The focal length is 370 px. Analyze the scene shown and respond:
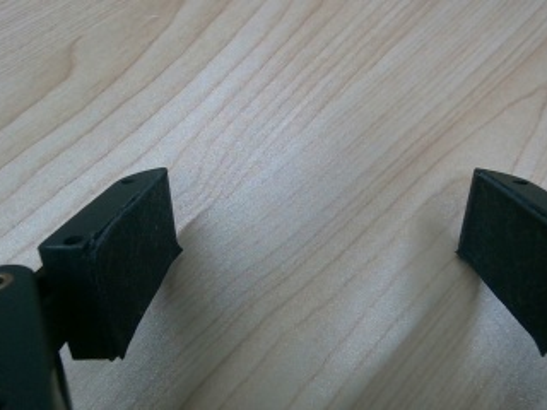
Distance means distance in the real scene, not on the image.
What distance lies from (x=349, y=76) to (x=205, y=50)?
53 millimetres

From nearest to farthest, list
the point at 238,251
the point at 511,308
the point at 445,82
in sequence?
the point at 511,308, the point at 238,251, the point at 445,82

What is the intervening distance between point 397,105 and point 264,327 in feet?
0.274

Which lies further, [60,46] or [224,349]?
[60,46]

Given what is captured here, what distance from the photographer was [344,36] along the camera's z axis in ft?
0.447

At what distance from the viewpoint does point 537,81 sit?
0.125 m

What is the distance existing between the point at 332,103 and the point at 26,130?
0.101 m

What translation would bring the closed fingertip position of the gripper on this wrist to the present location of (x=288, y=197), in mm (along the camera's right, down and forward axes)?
(-7, 2, 4)

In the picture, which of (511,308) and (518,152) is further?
(518,152)

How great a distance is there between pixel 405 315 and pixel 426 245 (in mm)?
21

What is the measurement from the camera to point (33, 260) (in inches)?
4.23

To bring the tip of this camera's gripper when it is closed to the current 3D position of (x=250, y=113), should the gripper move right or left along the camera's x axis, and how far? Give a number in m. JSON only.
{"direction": "left", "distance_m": 0.019}

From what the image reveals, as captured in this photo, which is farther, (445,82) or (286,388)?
(445,82)

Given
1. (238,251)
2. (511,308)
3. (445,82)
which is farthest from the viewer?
(445,82)

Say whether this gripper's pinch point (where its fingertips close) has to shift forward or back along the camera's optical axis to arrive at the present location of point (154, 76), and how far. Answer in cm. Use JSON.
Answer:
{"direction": "forward", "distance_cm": 2.5}

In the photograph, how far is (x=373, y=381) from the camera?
0.297ft

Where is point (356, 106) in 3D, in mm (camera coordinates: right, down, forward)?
(28, -33, 123)

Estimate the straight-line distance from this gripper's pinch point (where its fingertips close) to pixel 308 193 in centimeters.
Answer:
0.5

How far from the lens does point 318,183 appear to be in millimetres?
113

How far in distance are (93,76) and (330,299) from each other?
0.364 feet

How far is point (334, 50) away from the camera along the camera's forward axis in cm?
13.4

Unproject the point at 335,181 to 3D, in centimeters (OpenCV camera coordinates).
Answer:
(1.9, -0.7, 11.3)

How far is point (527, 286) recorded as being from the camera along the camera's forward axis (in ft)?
0.234

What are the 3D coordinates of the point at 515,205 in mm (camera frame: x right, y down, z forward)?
(51, 0, 74)

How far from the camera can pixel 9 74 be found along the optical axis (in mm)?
135

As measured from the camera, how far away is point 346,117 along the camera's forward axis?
122 millimetres
